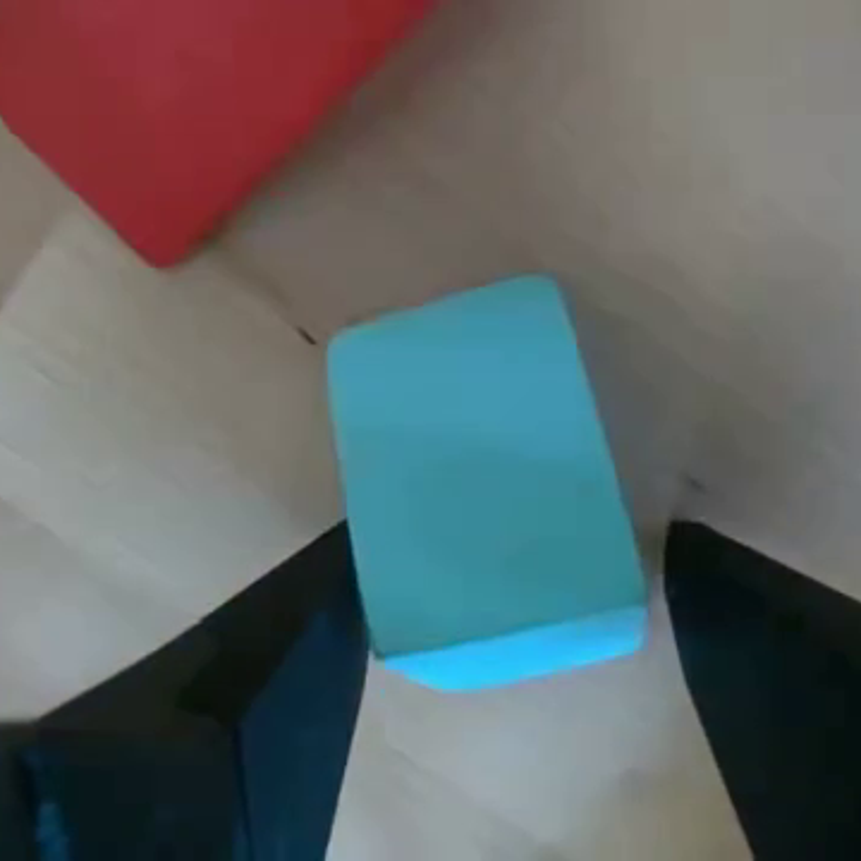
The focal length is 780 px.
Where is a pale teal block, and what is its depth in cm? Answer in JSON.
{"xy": [479, 489], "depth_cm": 8.6}
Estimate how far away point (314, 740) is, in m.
0.08
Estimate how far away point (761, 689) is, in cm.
8.1
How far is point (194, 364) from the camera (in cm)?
10.2
